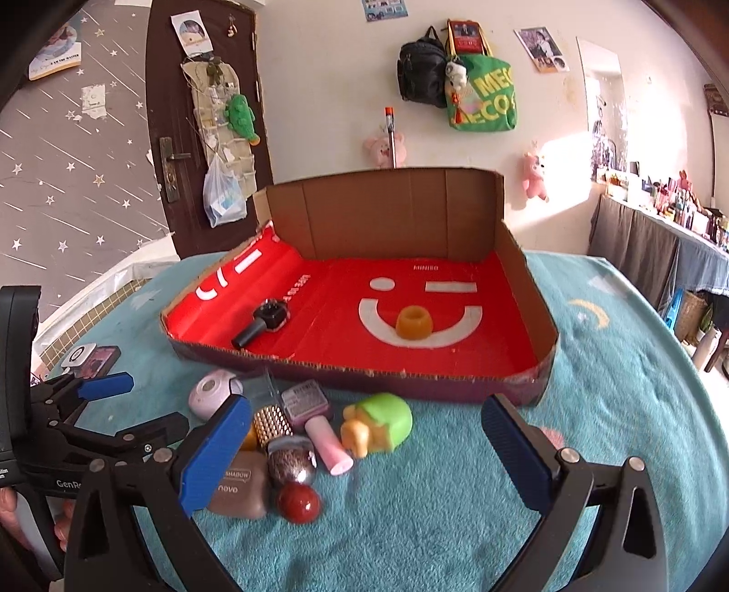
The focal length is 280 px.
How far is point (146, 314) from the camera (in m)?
0.38
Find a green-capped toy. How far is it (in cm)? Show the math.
Location: (378, 422)
Endpoints: (340, 432), (412, 416)
Size in the image = sqrt((412 - 340)^2 + (432 - 416)^2) = 74 px
Physical size ≈ 4.7 cm
Distance from the camera = focal length * physical size / size in the image = 280 * 4.7 / 74 = 17.8 cm
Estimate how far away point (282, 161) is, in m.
1.35
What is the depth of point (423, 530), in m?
0.12
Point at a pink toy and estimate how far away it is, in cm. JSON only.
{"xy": [532, 181], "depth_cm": 105.1}
